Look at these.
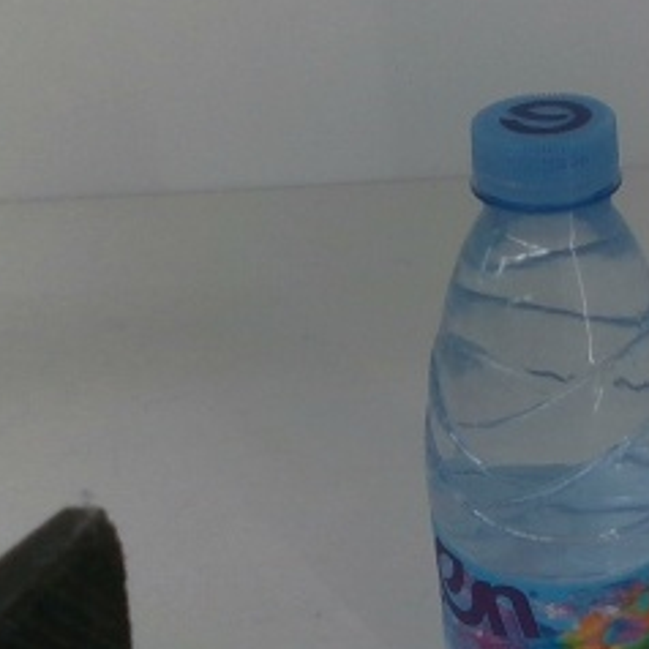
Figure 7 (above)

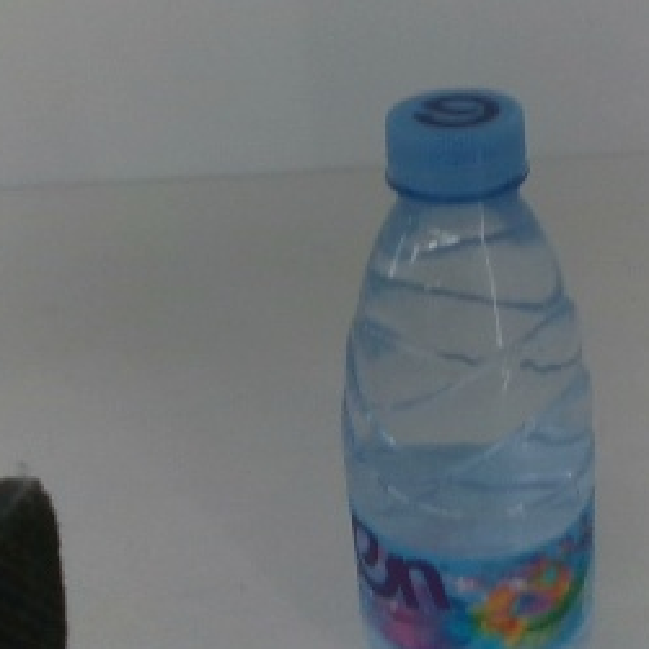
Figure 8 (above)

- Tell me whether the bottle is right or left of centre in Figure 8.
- right
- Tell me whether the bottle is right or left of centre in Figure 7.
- right
